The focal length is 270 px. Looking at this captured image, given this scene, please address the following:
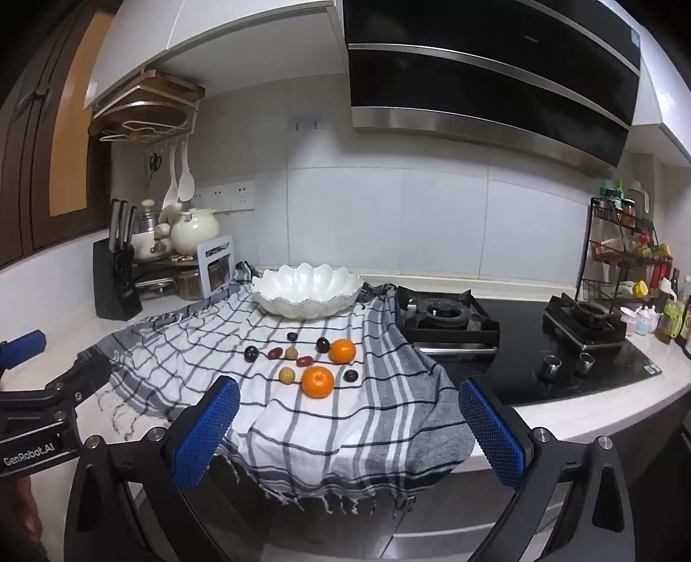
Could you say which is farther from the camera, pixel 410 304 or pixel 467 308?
pixel 410 304

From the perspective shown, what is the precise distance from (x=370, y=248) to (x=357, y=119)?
369 millimetres

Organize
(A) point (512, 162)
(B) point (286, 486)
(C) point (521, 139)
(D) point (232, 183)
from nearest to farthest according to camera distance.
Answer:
(B) point (286, 486), (C) point (521, 139), (A) point (512, 162), (D) point (232, 183)

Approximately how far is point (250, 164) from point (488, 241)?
765mm

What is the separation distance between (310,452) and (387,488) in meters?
0.12

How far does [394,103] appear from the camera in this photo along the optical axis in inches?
19.83

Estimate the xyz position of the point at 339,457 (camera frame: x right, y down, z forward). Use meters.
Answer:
(-0.012, 0.185, 0.269)

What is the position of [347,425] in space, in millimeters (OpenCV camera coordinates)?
(-3, 164, 313)

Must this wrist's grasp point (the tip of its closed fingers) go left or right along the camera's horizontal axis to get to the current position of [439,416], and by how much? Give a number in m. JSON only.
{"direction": "right", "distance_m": 0.114}

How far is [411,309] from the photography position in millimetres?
628

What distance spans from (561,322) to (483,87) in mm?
630

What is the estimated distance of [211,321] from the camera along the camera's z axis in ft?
1.89

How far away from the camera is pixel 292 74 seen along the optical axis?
0.56 meters

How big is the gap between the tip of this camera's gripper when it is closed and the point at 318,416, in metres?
0.24

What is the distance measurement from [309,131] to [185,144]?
383 mm

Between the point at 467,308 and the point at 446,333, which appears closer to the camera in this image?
the point at 446,333

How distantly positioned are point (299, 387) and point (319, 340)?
11.3 centimetres

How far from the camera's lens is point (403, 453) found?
271 millimetres

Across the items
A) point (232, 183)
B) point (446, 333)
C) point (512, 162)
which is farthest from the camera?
point (232, 183)

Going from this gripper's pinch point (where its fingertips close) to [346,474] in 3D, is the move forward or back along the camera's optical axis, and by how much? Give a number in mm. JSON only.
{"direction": "forward", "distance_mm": 142}

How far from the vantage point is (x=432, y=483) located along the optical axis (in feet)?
0.85

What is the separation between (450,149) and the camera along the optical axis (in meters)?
0.63

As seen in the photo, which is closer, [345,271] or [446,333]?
[446,333]

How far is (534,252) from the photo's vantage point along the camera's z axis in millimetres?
709

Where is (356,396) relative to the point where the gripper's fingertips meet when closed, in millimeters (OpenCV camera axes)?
(9, 107, 239)

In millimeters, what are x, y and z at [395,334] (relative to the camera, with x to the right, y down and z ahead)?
(82, 66, 466)

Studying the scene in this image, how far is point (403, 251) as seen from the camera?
0.76m
